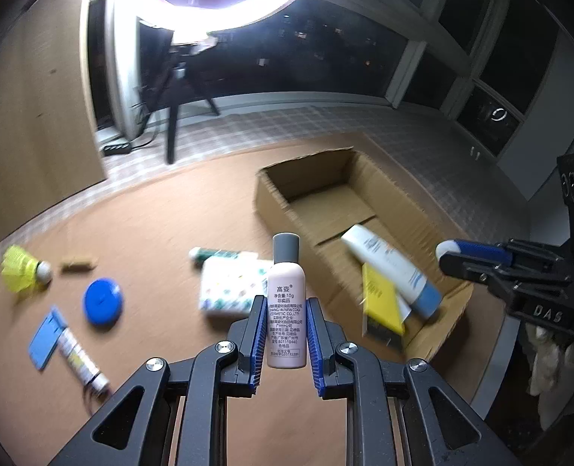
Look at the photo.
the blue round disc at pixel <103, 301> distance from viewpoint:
174 millimeters
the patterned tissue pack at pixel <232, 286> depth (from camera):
202 millimeters
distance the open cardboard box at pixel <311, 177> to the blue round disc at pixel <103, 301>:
300 millimeters
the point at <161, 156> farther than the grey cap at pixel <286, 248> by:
213 millimeters
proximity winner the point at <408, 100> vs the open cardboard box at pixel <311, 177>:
the open cardboard box at pixel <311, 177>
